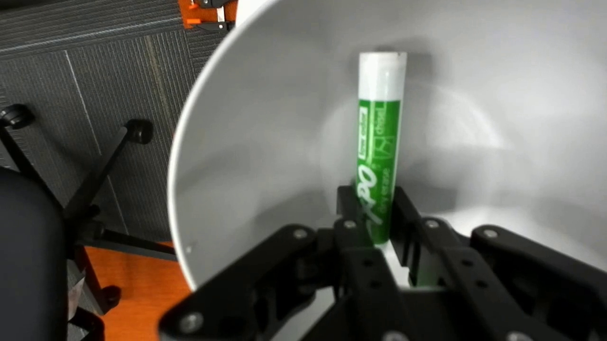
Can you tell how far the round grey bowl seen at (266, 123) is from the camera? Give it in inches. 5.4 inches
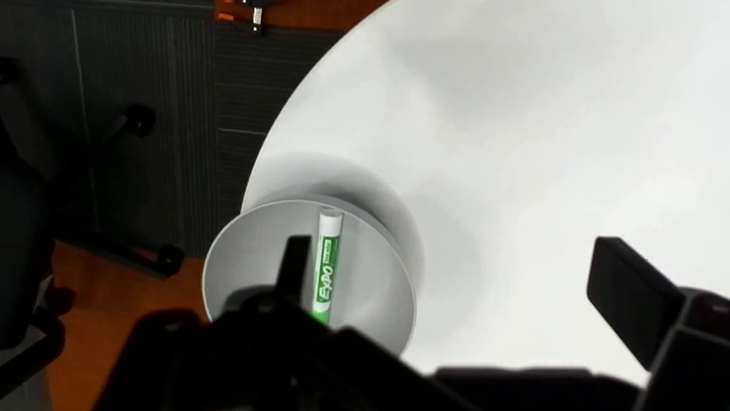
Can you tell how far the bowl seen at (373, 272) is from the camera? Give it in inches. 17.7 inches
